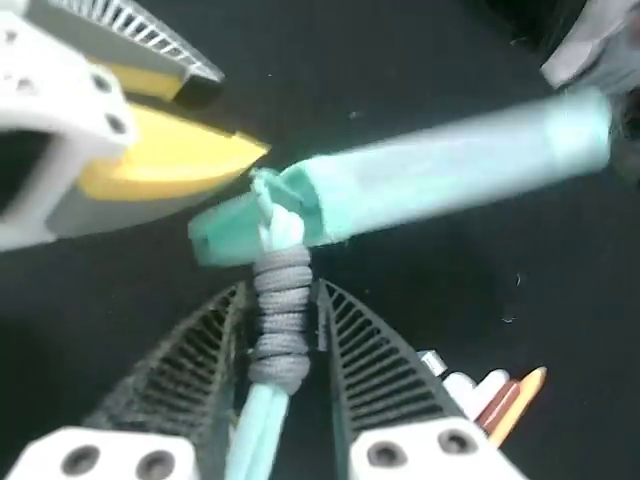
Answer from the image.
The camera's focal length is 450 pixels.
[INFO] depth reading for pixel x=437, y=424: 0.08 m.
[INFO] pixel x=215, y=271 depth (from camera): 0.29 m.
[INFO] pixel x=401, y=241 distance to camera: 0.34 m.
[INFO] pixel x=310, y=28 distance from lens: 0.38 m.
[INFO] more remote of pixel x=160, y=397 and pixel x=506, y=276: Pixel x=506, y=276.
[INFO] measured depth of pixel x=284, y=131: 0.34 m.
